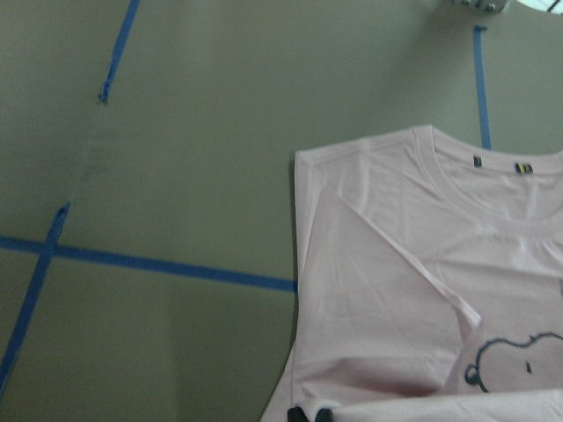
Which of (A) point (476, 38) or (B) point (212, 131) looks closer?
(B) point (212, 131)

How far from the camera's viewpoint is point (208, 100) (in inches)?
16.22

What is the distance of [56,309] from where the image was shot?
0.32 metres

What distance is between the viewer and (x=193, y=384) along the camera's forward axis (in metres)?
0.31

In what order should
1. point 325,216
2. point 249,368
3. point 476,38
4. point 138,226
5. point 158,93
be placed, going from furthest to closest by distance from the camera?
point 476,38
point 158,93
point 325,216
point 138,226
point 249,368

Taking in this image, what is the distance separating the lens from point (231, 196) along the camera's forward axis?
376 millimetres

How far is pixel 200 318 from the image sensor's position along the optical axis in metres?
0.33

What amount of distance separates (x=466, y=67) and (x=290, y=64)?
0.684 feet

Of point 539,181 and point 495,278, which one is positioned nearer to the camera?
point 495,278

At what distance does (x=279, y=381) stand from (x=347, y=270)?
0.355 feet

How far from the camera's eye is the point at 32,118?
0.38m

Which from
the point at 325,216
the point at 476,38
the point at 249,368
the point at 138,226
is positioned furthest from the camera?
the point at 476,38

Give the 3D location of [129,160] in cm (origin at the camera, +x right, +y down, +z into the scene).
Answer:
(-14.0, -4.9, 37.6)

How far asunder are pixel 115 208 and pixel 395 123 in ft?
0.95

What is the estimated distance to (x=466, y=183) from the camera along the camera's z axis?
415mm

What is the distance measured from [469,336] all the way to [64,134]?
405 mm

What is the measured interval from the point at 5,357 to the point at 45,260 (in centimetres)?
7.6

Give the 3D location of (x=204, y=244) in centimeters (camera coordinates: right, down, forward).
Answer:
(-6.7, 2.7, 35.4)

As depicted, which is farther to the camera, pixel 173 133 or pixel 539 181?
pixel 539 181

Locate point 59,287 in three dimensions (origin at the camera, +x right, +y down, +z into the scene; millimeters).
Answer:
(-177, 59, 326)

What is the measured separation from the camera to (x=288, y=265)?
1.169ft

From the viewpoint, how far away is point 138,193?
365 millimetres

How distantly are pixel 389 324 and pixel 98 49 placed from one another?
0.39 m
